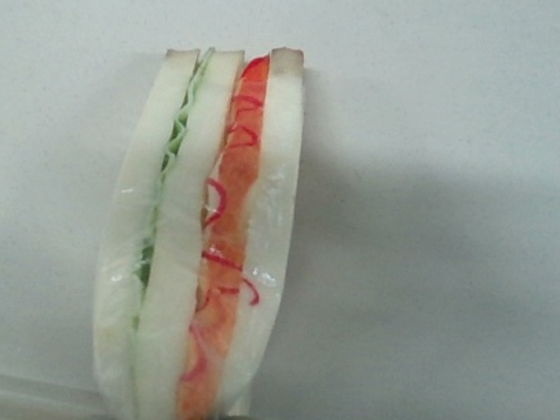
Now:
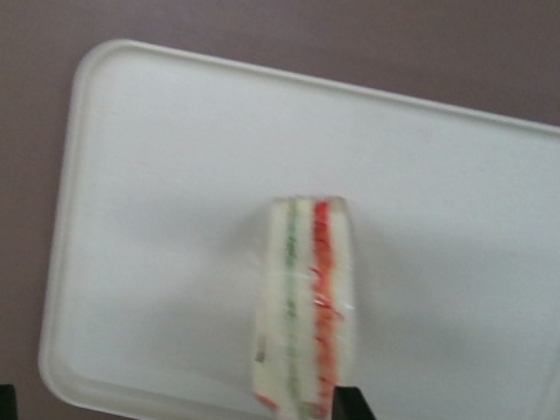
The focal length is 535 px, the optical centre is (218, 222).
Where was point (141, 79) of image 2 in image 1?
out of view
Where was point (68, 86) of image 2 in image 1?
out of view
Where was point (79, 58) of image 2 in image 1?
out of view
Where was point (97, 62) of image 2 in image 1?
out of view
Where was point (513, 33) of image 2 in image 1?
out of view
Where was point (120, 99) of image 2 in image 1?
out of view
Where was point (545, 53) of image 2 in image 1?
out of view
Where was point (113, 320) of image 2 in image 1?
out of view
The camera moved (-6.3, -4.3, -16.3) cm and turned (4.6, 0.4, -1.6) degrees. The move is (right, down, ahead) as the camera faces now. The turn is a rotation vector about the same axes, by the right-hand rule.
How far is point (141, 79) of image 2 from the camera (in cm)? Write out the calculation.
In image 1: out of view, so can't triangulate
Depth ≈ 35.4 cm
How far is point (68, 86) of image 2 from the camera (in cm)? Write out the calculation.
In image 1: out of view, so can't triangulate
Depth ≈ 36.0 cm
